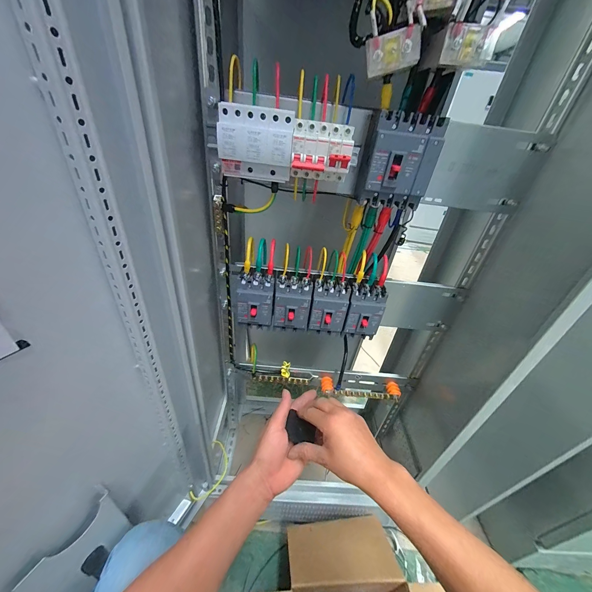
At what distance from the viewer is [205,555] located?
12.72 inches

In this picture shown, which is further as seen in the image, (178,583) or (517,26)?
(517,26)

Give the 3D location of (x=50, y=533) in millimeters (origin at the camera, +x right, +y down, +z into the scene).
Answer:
(-315, 305, 328)

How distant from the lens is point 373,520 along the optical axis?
68.8 cm

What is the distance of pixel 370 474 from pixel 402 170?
432 mm

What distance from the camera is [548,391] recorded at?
1.839ft

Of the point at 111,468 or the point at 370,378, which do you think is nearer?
the point at 111,468

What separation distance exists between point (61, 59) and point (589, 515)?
110.9 cm

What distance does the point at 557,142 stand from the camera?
1.398 feet

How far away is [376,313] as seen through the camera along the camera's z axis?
1.756ft

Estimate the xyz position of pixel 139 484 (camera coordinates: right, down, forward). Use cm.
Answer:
(-26.6, 32.1, 43.3)

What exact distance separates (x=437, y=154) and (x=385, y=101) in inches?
4.27

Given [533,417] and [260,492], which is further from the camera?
[533,417]

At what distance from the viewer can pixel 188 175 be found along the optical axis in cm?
44.8

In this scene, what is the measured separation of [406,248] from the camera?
264.9 cm

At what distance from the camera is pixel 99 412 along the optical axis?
14.04 inches

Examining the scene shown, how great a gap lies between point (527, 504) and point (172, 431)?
924 mm

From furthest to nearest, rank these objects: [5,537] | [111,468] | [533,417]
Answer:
[533,417] > [111,468] > [5,537]

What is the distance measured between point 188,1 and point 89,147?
1.081 ft

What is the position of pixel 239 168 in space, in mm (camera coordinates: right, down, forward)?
(-90, -203, 405)

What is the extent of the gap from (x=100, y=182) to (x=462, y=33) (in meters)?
0.43

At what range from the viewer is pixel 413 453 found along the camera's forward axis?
29.31 inches

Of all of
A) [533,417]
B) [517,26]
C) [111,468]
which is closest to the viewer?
[111,468]
